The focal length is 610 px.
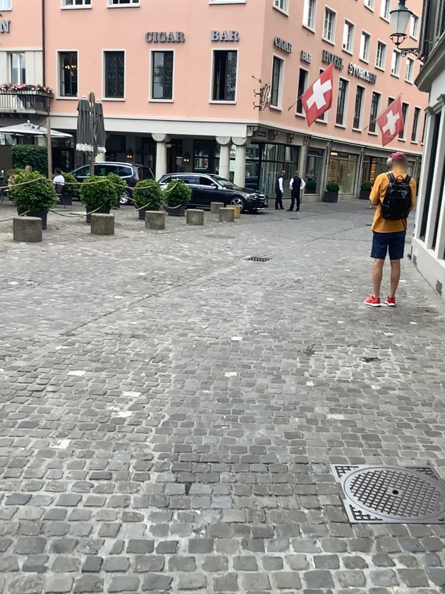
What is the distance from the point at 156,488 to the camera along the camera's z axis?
9.03 feet

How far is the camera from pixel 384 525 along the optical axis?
2483 mm

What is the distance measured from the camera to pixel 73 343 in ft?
15.6

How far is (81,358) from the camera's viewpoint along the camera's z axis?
4465mm

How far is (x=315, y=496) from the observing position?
270 cm

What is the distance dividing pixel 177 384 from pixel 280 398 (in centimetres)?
71

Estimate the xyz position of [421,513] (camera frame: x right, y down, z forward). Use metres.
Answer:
(0.86, 0.93, 2.58)

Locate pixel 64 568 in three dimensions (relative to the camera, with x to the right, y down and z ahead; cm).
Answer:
(-56, 97, 217)

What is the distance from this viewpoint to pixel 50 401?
3711 mm

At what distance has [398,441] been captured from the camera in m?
3.29

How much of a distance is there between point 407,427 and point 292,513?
1210mm

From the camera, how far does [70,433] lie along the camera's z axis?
3.29 metres

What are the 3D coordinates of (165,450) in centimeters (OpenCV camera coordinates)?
(-29, 79, 313)

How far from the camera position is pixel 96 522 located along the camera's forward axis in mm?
2468
